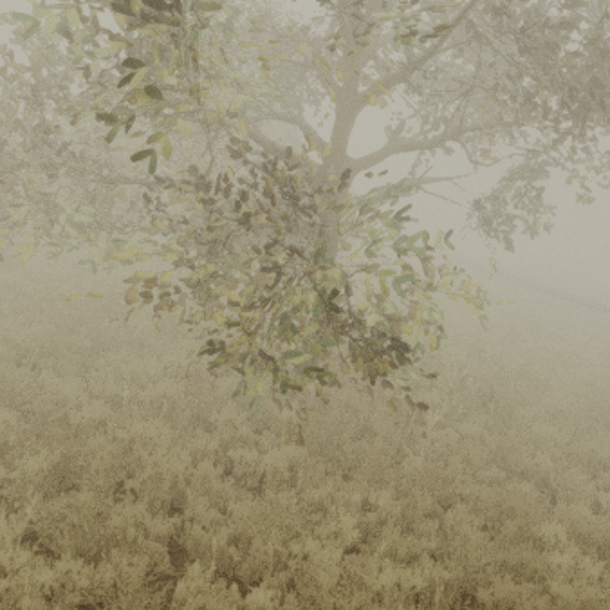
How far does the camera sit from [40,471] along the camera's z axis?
6510 millimetres

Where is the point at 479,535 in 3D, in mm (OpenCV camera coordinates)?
(1926, 2454, 6347)

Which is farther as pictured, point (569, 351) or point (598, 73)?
point (569, 351)

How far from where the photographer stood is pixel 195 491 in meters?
6.80

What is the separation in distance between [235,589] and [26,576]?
1657 millimetres

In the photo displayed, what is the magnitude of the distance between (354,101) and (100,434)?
21.0 ft

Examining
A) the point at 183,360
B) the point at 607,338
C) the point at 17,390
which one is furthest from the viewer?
the point at 607,338

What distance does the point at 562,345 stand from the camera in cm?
1737

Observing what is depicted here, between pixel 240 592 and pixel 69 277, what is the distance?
11464 millimetres

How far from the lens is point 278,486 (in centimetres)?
768

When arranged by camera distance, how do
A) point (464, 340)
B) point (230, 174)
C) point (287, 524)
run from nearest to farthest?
1. point (230, 174)
2. point (287, 524)
3. point (464, 340)

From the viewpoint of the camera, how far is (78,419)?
7.70 meters

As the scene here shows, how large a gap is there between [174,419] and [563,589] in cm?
528

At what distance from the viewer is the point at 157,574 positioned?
5375 mm

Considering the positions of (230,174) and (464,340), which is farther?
(464,340)

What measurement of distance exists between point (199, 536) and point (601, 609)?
391 centimetres

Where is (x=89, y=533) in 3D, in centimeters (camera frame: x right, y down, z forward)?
(-189, 202, 576)

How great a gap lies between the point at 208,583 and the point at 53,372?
525 cm

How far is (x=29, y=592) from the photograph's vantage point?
4995 millimetres

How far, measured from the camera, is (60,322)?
37.6 ft

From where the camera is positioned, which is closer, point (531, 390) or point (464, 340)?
point (531, 390)

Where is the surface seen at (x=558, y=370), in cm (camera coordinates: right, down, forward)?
(671, 168, 1468)

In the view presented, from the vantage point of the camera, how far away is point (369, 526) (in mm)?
6565
